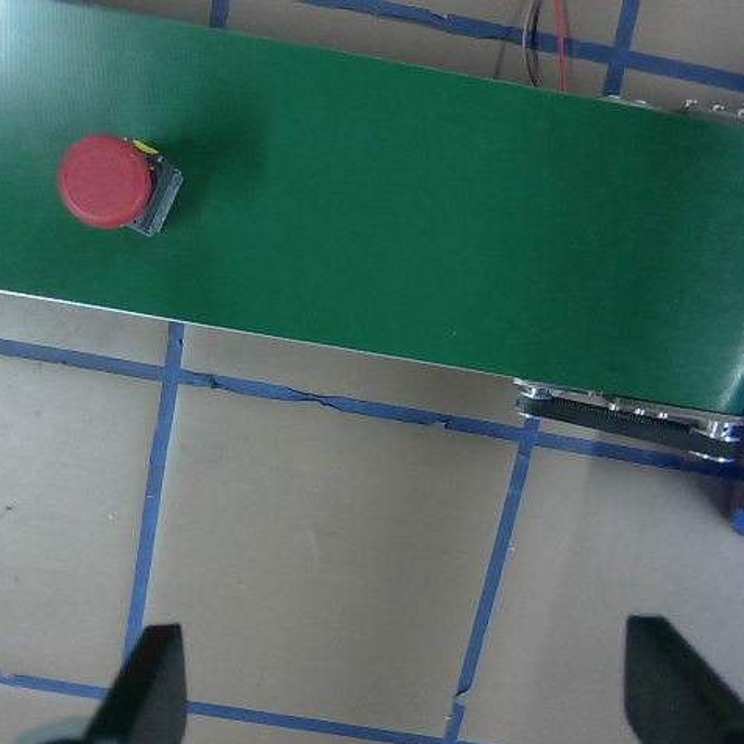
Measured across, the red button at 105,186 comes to 41 millimetres.
